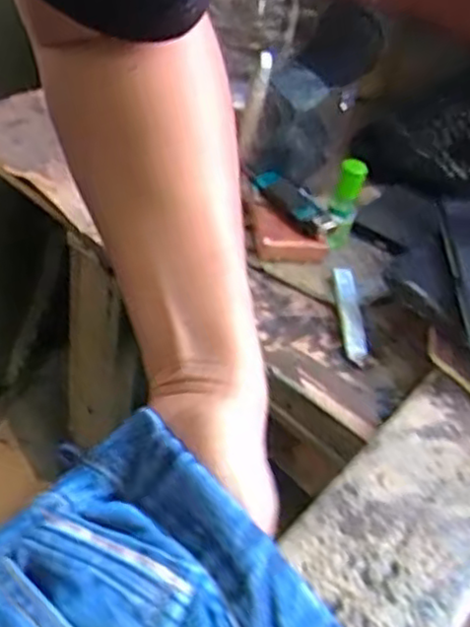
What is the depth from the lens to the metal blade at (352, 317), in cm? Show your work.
Edge pixels: (341, 266), (358, 367)
Real size parallel to the image plane ≈ 7.4 cm
Apparent size = √((358 − 341)² + (367 − 266)²) = 102 px
Focal length ≈ 690 px
Depth = focal length × real size ÷ apparent size = 690 × 7.4 ÷ 102 = 50.1 cm
